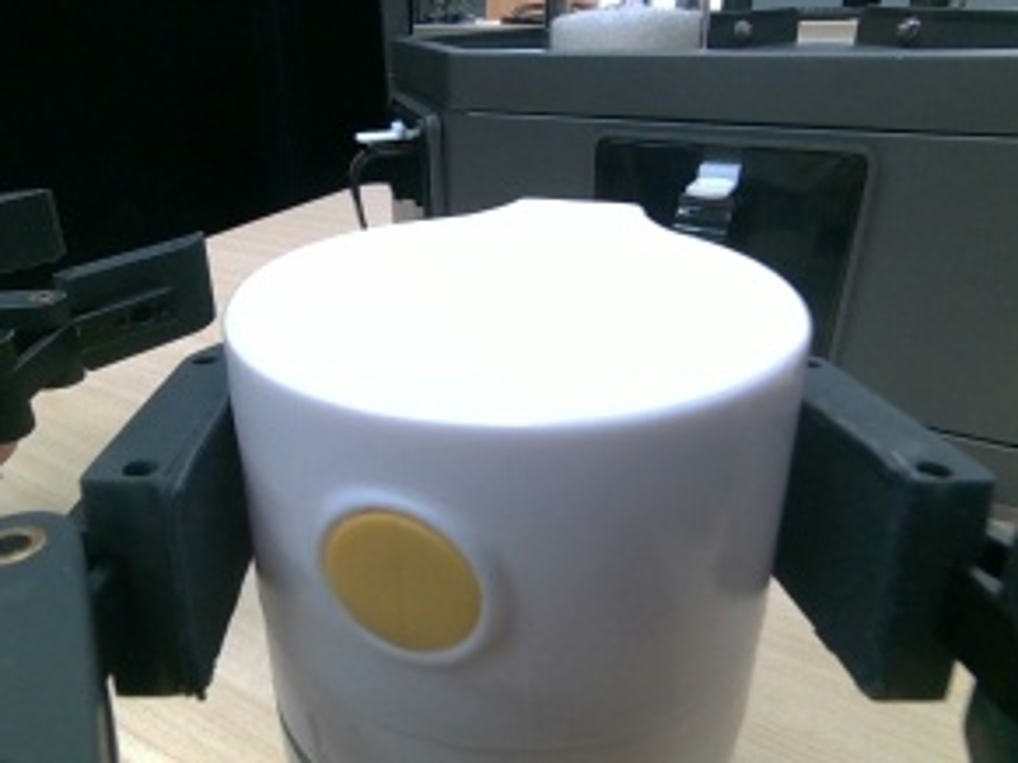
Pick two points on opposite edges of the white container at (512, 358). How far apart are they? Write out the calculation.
Actual span ≈ 5.3 cm
Opposite edges: (246, 481), (785, 481)
Span in pixels = 785 - 246 = 539 px
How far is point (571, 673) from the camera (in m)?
0.067
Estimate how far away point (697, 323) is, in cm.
7.2
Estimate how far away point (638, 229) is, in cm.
9.6
